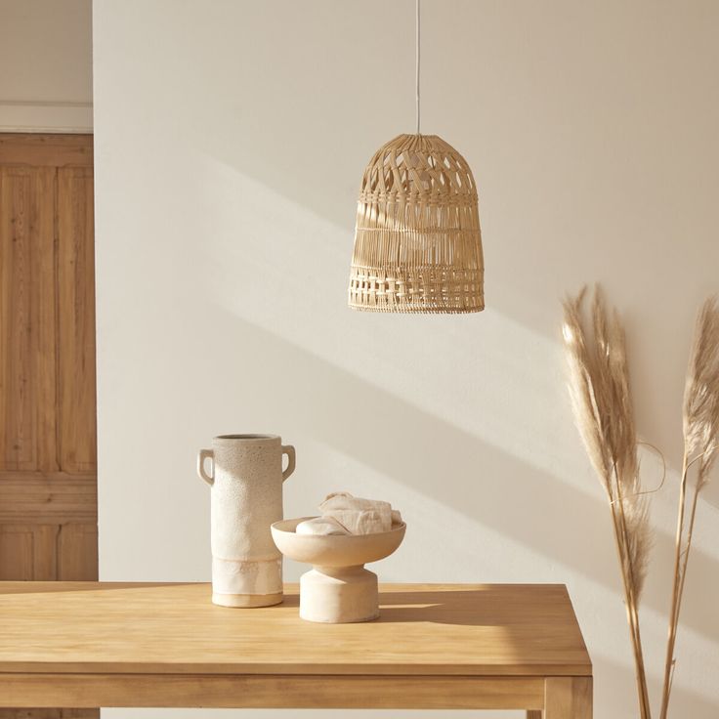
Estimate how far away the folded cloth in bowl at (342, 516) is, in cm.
238.7
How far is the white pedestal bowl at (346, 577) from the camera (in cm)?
237.9
